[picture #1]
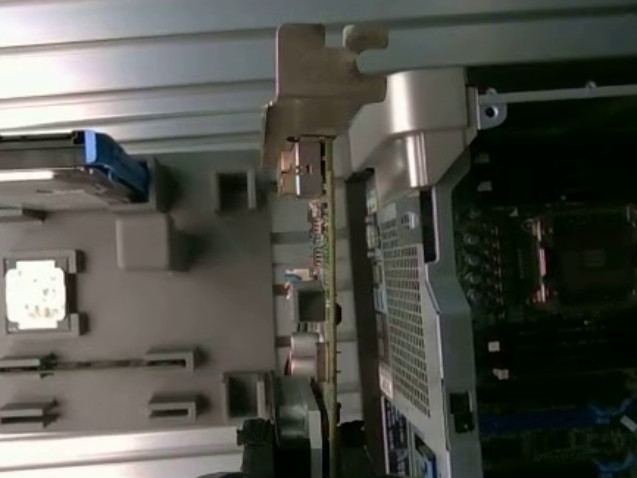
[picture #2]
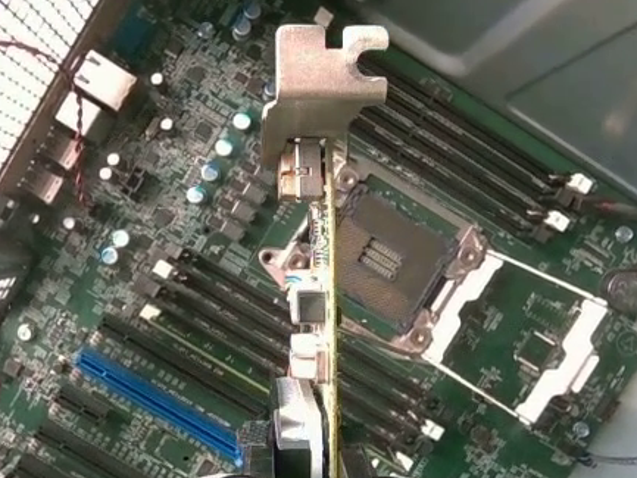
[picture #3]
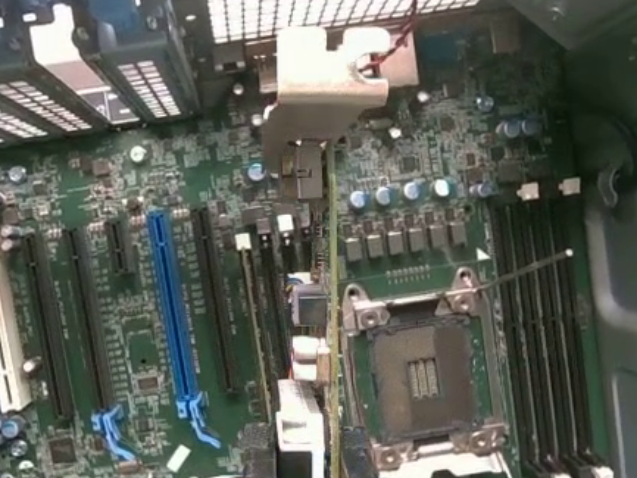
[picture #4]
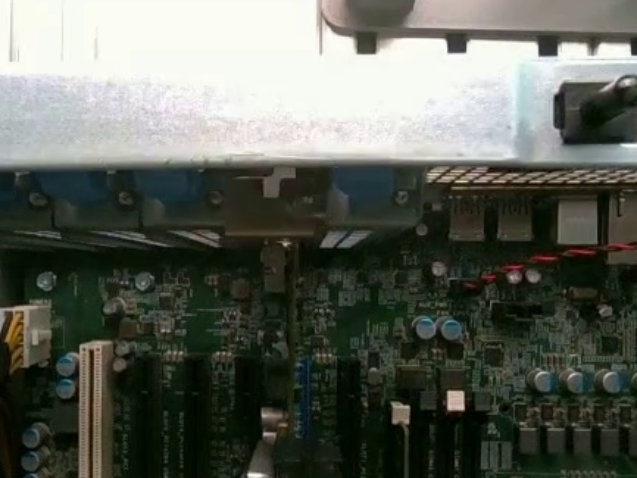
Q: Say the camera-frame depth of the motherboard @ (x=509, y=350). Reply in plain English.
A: Relative to the camera, the motherboard @ (x=509, y=350) sits at a depth of 23.7 cm.
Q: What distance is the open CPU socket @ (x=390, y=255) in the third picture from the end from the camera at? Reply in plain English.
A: In camera coordinates, the open CPU socket @ (x=390, y=255) in the third picture from the end has a depth of 28.8 cm.
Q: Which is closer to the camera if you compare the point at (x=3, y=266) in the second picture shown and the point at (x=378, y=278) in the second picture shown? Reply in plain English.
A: Between the point at (x=3, y=266) in the second picture shown and the point at (x=378, y=278) in the second picture shown, the one that comes first in depth is the point at (x=3, y=266) in the second picture shown.
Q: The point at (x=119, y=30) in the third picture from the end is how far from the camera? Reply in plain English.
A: Along the camera's viewing axis, the point at (x=119, y=30) in the third picture from the end is 26.5 cm out.
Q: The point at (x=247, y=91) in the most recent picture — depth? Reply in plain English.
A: The point at (x=247, y=91) in the most recent picture appears at a camera distance of 8.9 cm.
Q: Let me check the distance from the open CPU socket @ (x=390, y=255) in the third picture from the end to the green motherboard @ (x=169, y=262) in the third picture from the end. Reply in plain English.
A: The 3D distance between the open CPU socket @ (x=390, y=255) in the third picture from the end and the green motherboard @ (x=169, y=262) in the third picture from the end comes to 10.7 cm.
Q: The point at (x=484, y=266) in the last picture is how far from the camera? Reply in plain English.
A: The camera is separated from the point at (x=484, y=266) in the last picture by 23.8 cm.
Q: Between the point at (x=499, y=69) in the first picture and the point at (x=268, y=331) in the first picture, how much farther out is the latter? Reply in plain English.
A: The depth offset of the point at (x=268, y=331) in the first picture relative to the point at (x=499, y=69) in the first picture is 14.5 cm.
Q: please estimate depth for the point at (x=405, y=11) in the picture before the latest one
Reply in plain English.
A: The camera is separated from the point at (x=405, y=11) in the picture before the latest one by 24.7 cm.
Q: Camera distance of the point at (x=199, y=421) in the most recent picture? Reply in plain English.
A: In camera coordinates, the point at (x=199, y=421) in the most recent picture has a depth of 23.0 cm.
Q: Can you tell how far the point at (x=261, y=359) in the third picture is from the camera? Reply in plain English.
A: The z-distance from the camera to the point at (x=261, y=359) in the third picture is 25.0 cm.
